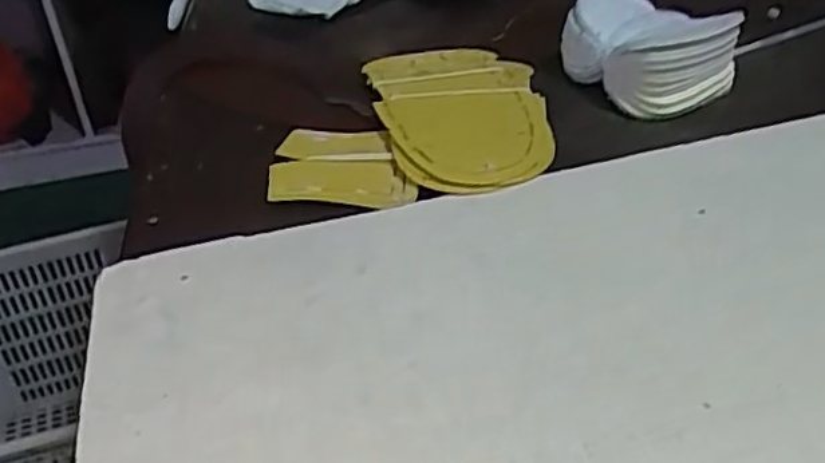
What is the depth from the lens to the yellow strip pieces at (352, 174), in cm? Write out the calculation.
Edges: (267, 182), (417, 186)
Real size parallel to the image plane ≈ 8.6 cm
Apparent size = sqrt((417 - 267)^2 + (186 - 182)^2) = 150 px
Focal length ≈ 830 px
Distance from the camera = focal length * real size / apparent size = 830 * 8.6 / 150 = 47.6 cm
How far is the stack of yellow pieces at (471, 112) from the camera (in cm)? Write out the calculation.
Edges: (380, 121), (549, 122)
Real size parallel to the image plane ≈ 10.5 cm
Apparent size = sqrt((549 - 380)^2 + (122 - 121)^2) = 169 px
Distance from the camera = focal length * real size / apparent size = 830 * 10.5 / 169 = 51.6 cm
